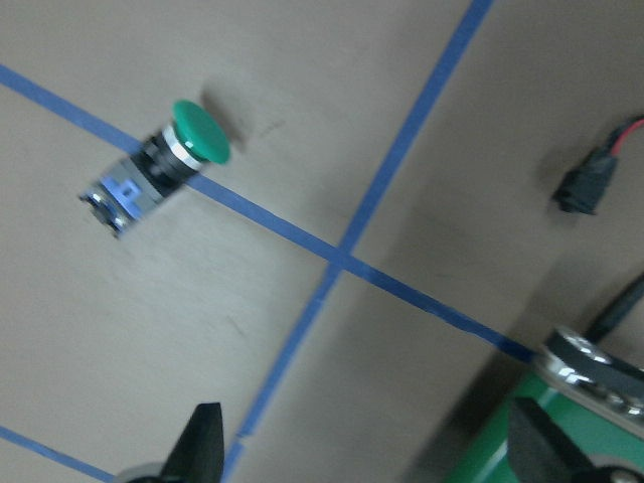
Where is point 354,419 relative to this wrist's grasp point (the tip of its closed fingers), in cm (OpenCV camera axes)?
(0.9, 6.6, 16.8)

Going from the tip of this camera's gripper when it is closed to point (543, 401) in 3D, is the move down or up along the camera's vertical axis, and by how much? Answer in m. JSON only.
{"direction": "down", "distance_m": 0.024}

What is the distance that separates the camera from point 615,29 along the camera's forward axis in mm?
250

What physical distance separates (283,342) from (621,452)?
20.1cm

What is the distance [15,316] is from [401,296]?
0.843 ft

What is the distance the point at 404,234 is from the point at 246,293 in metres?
0.11

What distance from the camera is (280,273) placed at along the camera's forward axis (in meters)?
0.30

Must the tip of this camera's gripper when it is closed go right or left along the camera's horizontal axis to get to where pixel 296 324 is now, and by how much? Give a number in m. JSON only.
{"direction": "left", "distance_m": 0.031}

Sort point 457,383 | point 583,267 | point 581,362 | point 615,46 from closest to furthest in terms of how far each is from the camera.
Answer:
point 581,362 < point 615,46 < point 583,267 < point 457,383

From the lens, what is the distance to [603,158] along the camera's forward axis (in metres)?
0.26

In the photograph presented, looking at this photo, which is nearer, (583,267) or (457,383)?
(583,267)

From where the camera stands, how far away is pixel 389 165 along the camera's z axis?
10.82 inches

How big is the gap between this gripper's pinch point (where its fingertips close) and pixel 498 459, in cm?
13.4

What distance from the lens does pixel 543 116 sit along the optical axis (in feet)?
0.87

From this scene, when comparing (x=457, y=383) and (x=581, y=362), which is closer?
(x=581, y=362)

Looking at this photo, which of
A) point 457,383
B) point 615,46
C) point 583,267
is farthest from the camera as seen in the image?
point 457,383

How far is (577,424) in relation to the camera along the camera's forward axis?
241 mm

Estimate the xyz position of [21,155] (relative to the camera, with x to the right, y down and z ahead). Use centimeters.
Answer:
(-18.1, -5.3, 27.8)

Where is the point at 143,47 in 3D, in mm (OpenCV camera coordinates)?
(-101, -109, 259)

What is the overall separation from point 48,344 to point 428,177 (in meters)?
0.27

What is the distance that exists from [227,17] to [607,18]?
0.669 feet

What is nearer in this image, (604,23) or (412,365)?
(604,23)

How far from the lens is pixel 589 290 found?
0.968ft

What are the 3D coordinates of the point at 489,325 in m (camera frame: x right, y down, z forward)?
(0.107, 0.054, 0.304)

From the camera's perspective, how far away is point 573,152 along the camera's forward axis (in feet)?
0.89

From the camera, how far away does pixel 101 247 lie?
0.967 feet

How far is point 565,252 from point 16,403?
38.7 centimetres
